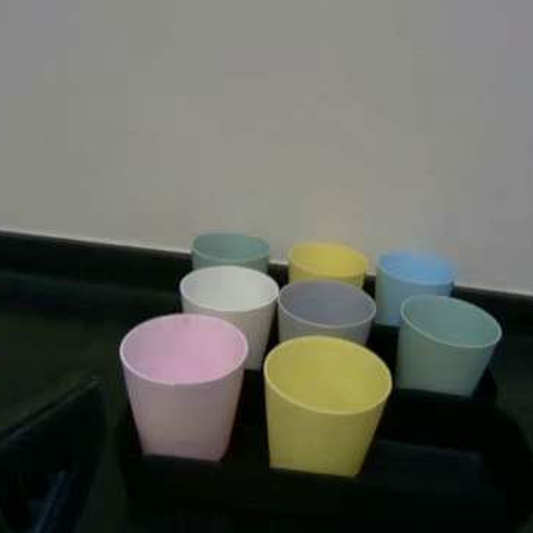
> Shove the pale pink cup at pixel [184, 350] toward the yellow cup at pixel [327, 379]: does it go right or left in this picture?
Right
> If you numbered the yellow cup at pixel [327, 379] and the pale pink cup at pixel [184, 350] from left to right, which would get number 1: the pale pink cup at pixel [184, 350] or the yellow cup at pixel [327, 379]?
The pale pink cup
